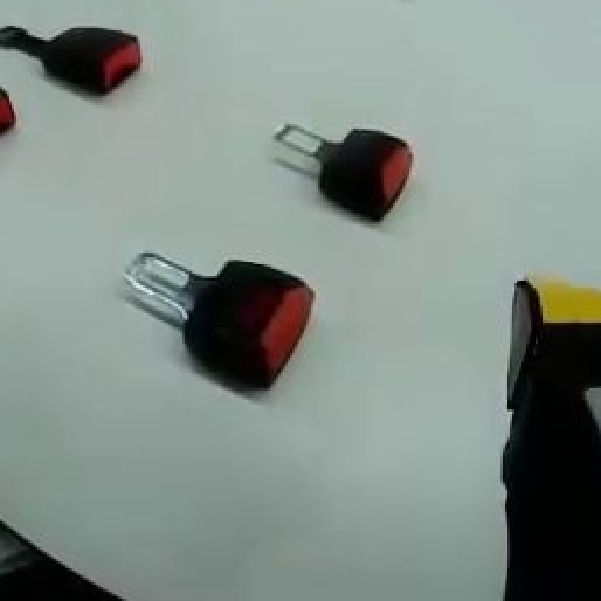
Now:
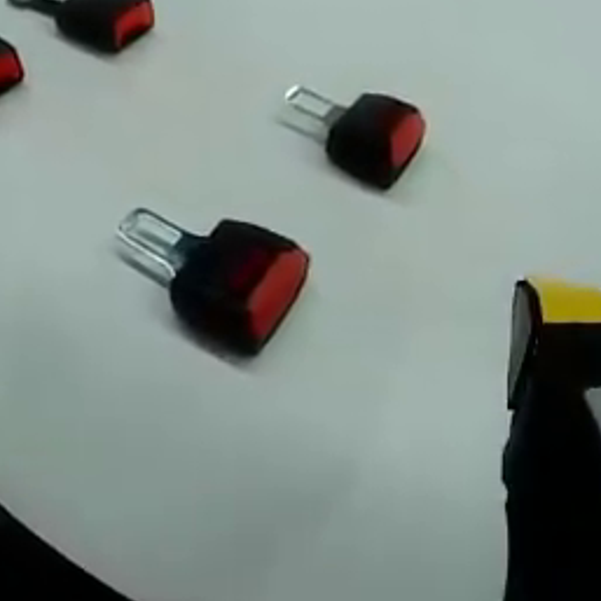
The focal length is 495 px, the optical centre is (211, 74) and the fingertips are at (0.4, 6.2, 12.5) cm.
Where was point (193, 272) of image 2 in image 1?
[204, 313]
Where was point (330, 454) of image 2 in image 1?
[339, 478]
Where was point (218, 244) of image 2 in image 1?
[227, 284]
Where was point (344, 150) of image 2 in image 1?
[336, 185]
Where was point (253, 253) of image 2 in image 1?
[262, 292]
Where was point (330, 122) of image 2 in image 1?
[322, 158]
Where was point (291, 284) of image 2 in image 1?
[299, 319]
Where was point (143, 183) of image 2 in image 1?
[142, 224]
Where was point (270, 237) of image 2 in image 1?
[276, 275]
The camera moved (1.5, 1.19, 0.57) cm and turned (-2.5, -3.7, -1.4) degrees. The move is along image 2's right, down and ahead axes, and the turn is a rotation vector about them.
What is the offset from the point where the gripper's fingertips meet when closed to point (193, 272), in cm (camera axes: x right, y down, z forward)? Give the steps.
In image 1: (204, 313)
Lens distortion: large, but it has little effect on this depth
With the camera's turn undone = (204, 313) rotated by (2.5, 3.7, 1.4) degrees = (230, 287)
Disparity in x = 230 - 193 = 37 px
Pixels from centre = 230 - 211 = 19 px
Depth = (focal length * move right - pixels from centre * move ahead) / disparity = (495 * 1.5 - 19 * 0.57) / 37 = (742.5 - 10.83) / 37 = 731.67 / 37 = 19.8 cm
Right of the camera ~ -0.8 cm
Down from the camera ~ 8.4 cm
Offset = (right, down, depth) - fingertips = (-0.8, 8.4, 19.8) - (0.4, 6.2, 12.5) = (-1.2, 2.2, 7.3) cm
Between the fingers? no
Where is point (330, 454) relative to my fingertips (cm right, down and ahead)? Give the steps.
In image 1: (339, 478)
Lens distortion: too large to triangulate
Depth by eye ~ 14.7 cm
Right of the camera ~ 4.7 cm
Down from the camera ~ 14.9 cm
Offset = (right, down, depth) - fingertips = (4.7, 14.9, 14.7) - (0.4, 6.2, 12.5) = (4.3, 8.7, 2.2) cm
Between the fingers? no
